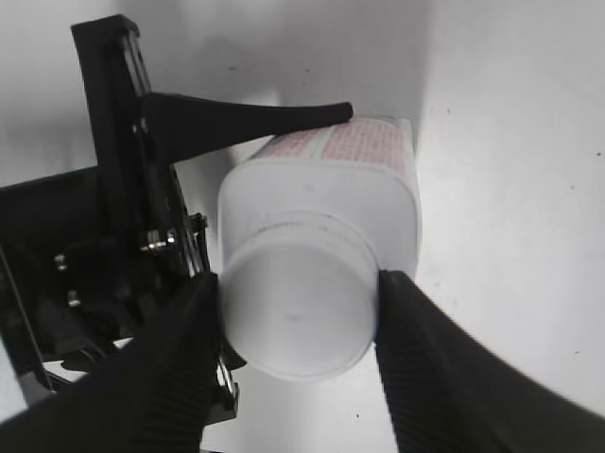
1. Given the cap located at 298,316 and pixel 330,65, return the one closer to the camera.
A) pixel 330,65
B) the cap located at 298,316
B) the cap located at 298,316
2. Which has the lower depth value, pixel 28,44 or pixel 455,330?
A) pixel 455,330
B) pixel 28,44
A) pixel 455,330
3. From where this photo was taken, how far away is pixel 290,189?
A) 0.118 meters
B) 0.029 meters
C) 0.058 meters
A) 0.118 meters
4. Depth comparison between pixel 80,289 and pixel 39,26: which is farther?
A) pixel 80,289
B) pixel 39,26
B) pixel 39,26
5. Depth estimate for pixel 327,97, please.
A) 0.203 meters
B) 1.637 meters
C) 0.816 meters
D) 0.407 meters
A) 0.203 meters
